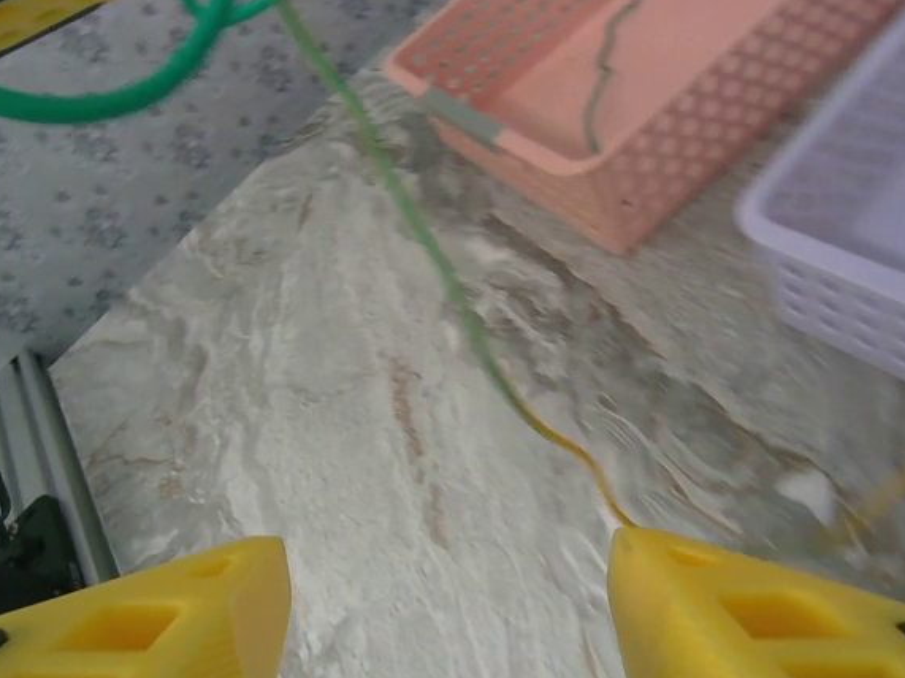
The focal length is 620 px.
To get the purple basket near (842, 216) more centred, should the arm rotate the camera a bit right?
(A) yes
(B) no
A
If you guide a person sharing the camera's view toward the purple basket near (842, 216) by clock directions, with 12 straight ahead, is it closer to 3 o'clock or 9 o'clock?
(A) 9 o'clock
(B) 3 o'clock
B
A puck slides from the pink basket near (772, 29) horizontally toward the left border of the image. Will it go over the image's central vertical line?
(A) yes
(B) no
A
